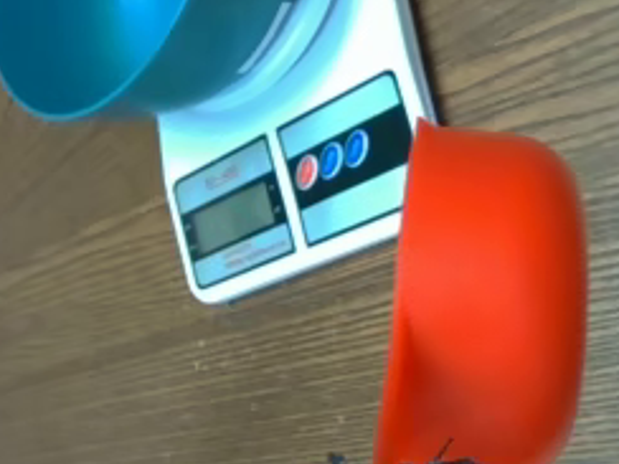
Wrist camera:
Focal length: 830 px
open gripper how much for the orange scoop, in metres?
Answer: Somewhere near 0.027 metres.
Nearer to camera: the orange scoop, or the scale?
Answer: The orange scoop is closer to the camera.
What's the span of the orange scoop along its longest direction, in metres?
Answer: Roughly 0.048 metres.
